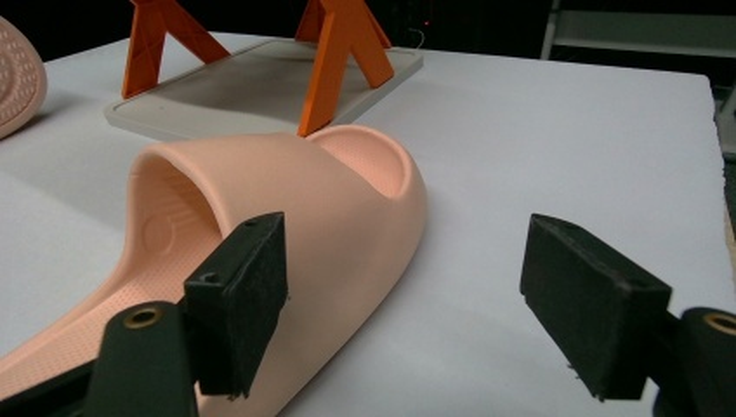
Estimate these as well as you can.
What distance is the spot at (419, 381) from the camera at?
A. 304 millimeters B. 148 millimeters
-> B. 148 millimeters
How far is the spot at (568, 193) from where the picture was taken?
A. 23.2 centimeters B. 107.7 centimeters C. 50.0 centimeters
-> A. 23.2 centimeters
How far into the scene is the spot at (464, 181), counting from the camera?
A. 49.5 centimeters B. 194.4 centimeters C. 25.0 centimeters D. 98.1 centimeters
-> C. 25.0 centimeters
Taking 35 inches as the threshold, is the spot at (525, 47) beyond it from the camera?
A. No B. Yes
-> B. Yes
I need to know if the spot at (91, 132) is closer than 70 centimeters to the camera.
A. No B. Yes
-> B. Yes
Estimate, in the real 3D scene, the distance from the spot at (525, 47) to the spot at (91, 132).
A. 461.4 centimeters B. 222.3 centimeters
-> B. 222.3 centimeters
